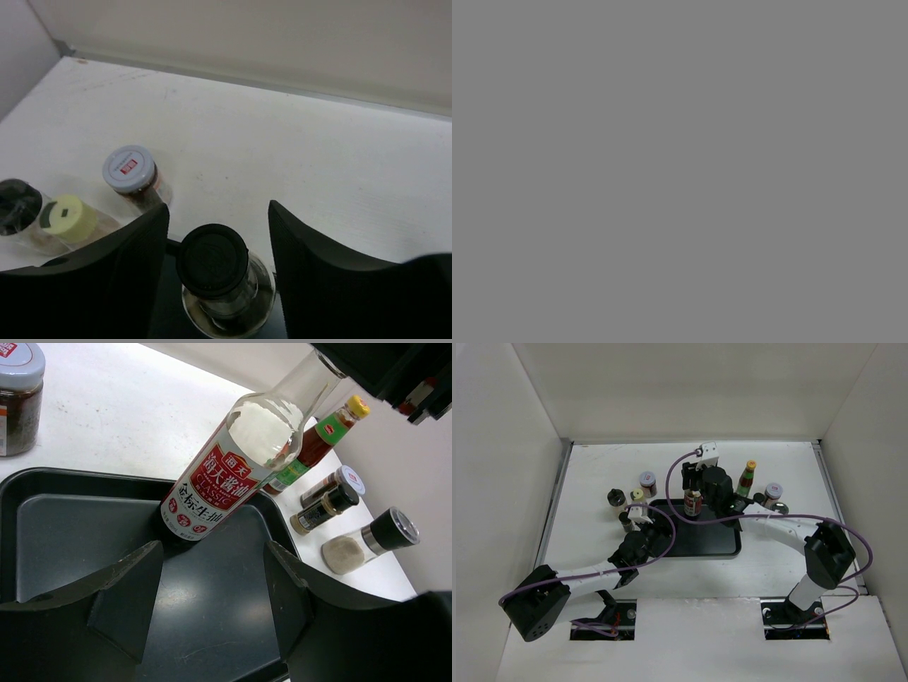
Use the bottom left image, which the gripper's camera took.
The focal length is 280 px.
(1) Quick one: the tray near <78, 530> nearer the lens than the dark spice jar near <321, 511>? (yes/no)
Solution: Yes
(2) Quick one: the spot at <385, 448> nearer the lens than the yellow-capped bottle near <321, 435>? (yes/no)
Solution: No
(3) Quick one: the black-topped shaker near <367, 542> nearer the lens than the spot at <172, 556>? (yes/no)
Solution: No
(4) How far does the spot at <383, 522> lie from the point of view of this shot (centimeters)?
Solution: It's 39.8 centimeters away.
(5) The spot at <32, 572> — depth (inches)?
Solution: It's 8.8 inches away.
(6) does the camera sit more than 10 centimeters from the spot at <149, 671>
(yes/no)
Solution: Yes
